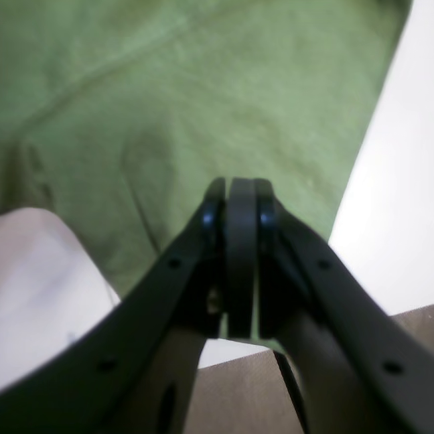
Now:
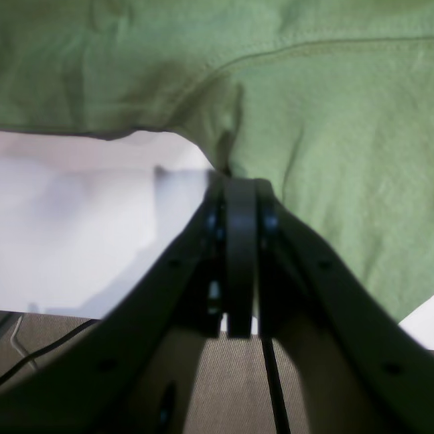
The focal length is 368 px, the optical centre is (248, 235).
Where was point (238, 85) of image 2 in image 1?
[30, 146]
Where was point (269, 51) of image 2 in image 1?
[46, 104]
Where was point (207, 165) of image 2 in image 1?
[62, 220]
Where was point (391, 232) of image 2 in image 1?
hidden
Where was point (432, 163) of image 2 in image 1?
[250, 126]
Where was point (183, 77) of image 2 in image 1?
out of view
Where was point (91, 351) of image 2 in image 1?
on the gripper
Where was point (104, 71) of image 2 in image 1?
out of view
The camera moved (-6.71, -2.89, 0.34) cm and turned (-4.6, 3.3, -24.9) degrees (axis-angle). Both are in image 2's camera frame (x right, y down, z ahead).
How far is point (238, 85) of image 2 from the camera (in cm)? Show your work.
Match in image 1: (30, 146)
Lens distortion: small
With the camera's turn undone = (30, 146) rotated by (4.6, -3.3, 24.9) degrees = (62, 16)
Disparity in x = 62 - 238 = -176 px
Pixels from centre = 62 - 248 = -186 px
Depth = (focal length · move right - pixels from centre · move ahead) / disparity = (368 · (-6.71) - (-186) · 0.34) / (-176) = (-2469.28 - (-63.24)) / (-176) = -2406.04 / (-176) = 13.7 cm
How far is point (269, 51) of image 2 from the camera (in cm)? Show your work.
Match in image 1: (46, 104)
Lens distortion: small
With the camera's turn undone = (46, 104) rotated by (4.6, -3.3, 24.9) degrees = (96, -18)
Disparity in x = 96 - 269 = -173 px
Pixels from centre = 96 - 248 = -152 px
Depth = (focal length · move right - pixels from centre · move ahead) / disparity = (368 · (-6.71) - (-152) · 0.34) / (-173) = (-2469.28 - (-51.68)) / (-173) = -2417.6 / (-173) = 14.0 cm
